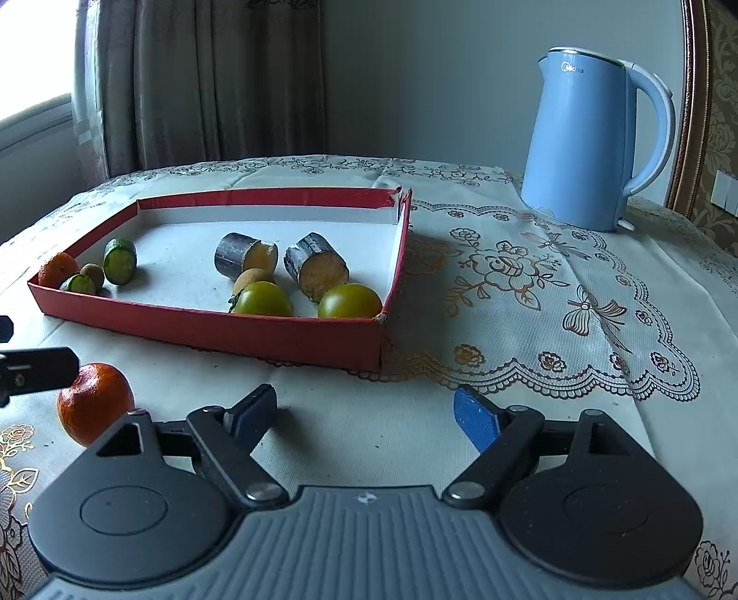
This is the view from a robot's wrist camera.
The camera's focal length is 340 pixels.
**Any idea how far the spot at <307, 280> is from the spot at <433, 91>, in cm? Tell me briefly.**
Measured in 3D, the distance from the spot at <307, 280> to the spot at <433, 91> is 106.3 cm.

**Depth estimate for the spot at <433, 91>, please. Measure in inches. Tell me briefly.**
The camera sees the spot at <433, 91> at a depth of 38.3 in.

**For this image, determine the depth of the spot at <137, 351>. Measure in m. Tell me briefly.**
The spot at <137, 351> is at a depth of 0.184 m.

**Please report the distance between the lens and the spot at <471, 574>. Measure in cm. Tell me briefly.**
Relative to the camera, the spot at <471, 574> sits at a depth of 3.7 cm.

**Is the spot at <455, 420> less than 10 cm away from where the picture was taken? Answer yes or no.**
no

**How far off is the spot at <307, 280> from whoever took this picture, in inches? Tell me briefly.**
The range from the camera to the spot at <307, 280> is 8.5 in.

